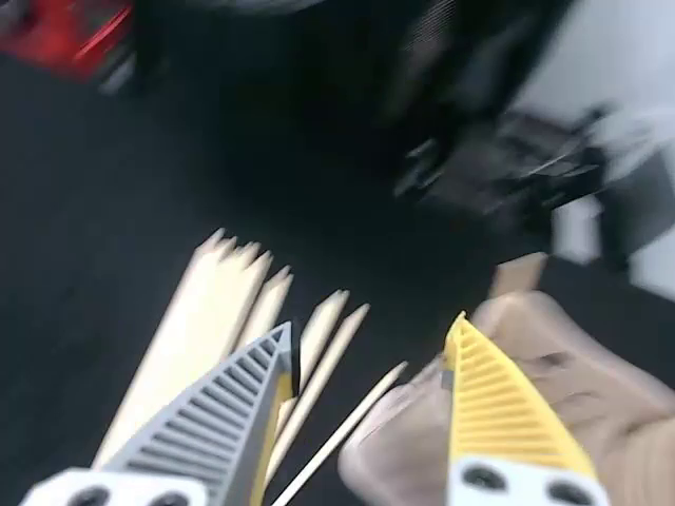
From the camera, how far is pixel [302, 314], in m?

0.344 metres

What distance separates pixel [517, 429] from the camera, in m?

0.089 metres

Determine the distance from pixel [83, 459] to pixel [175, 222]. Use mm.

164 millimetres

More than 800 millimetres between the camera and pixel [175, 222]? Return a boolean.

false

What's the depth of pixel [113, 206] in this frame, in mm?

355 millimetres

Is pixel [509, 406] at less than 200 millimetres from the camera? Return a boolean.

true

